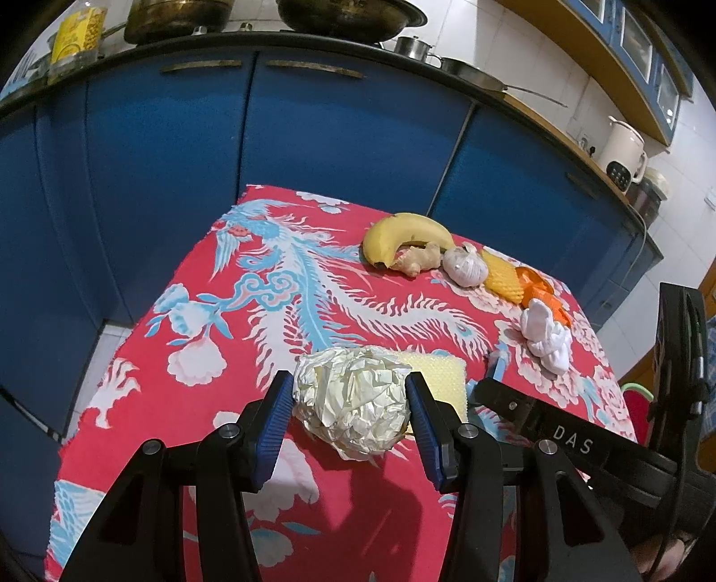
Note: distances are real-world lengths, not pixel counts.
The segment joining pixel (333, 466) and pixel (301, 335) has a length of ninety-three millimetres.
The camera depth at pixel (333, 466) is one hundred thirty-four millimetres.
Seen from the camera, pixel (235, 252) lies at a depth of two hundred forty-one millimetres.
